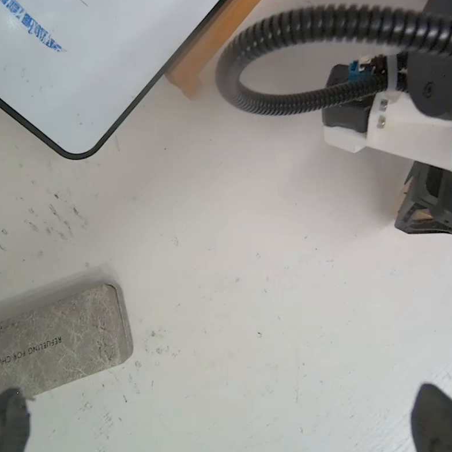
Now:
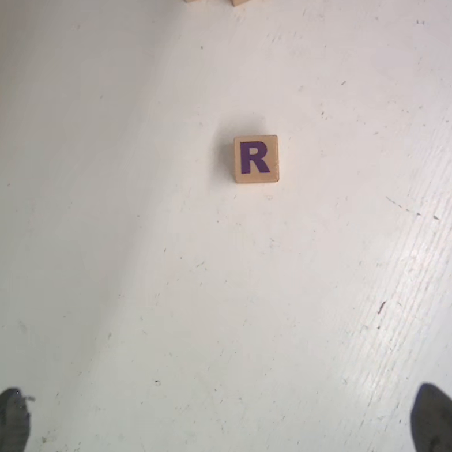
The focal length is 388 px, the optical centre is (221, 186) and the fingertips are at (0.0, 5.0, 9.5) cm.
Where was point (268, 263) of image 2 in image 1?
[384, 285]
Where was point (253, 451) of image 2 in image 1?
[315, 431]
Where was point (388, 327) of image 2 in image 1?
out of view
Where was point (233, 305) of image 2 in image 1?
[343, 304]
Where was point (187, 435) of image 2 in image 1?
[266, 389]
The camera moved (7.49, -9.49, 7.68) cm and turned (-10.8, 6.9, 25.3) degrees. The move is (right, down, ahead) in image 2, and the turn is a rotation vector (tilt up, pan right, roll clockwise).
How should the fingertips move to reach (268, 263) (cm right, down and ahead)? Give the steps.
In image 1: (384, 285)
Lens distortion: small
Without the rotation = (384, 285) rotated by (10.8, -6.9, -25.3) degrees = (340, 145)
Parallax in y = 145 − 263 = -118 px
Pixels from centre = 145 − 186 = -41 px
Depth = (focal length × move down − pixels from centre × move ahead) / parallax = (388 × (-9.49) − (-41) × 7.68) / (-118) = (-3682.12 − (-314.88)) / (-118) = -3367.24 / (-118) = 28.5 cm
Right of the camera ≈ 3.4 cm
Down from the camera ≈ 5.3 cm
Offset = (right, down, depth) − fingertips = (3.4, 5.3, 28.5) − (0.0, 5.0, 9.5) = (3.4, 0.3, 19.0) cm
Between the fingers? no
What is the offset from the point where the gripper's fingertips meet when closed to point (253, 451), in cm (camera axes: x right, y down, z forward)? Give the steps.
In image 1: (315, 431)
Lens distortion: small
Without the rotation = (315, 431) rotated by (10.8, -6.9, -25.3) degrees = (332, 290)
Parallax in y = 290 − 451 = -161 px
Pixels from centre = 290 − 186 = 104 px
Depth = (focal length × move down − pixels from centre × move ahead) / parallax = (388 × (-9.49) − 104 × 7.68) / (-161) = (-3682.12 − 798.72) / (-161) = -4480.84 / (-161) = 27.8 cm
Right of the camera ≈ 2.3 cm
Down from the camera ≈ 17.8 cm
Offset = (right, down, depth) − fingertips = (2.3, 17.8, 27.8) − (0.0, 5.0, 9.5) = (2.3, 12.8, 18.3) cm
Between the fingers? no
